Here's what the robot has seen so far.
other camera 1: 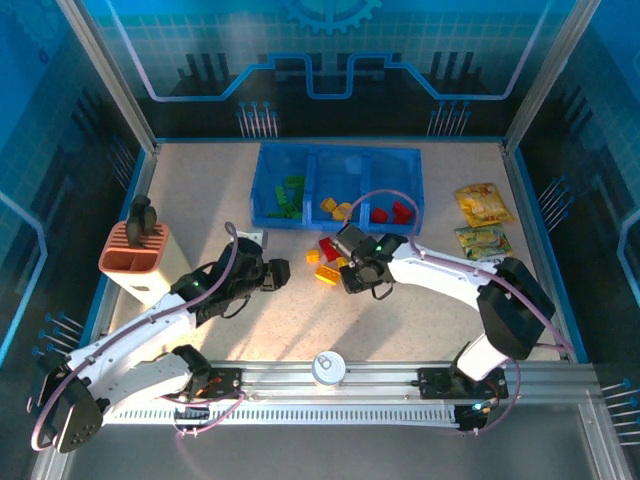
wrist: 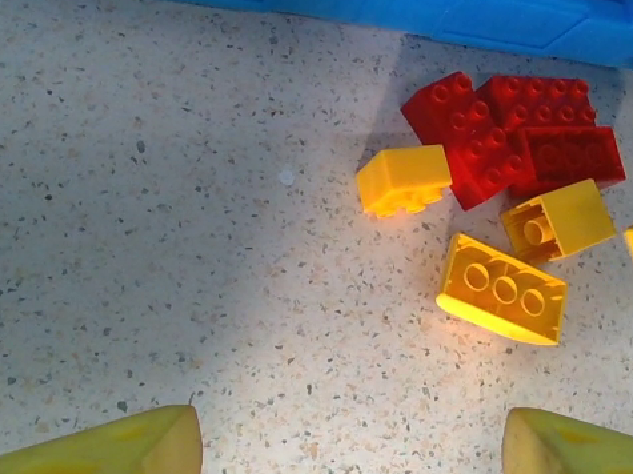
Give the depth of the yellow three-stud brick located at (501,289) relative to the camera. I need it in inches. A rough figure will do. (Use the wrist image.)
Roughly 9 inches.
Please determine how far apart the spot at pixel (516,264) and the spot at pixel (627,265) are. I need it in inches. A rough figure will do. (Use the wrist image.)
Looks like 4 inches.
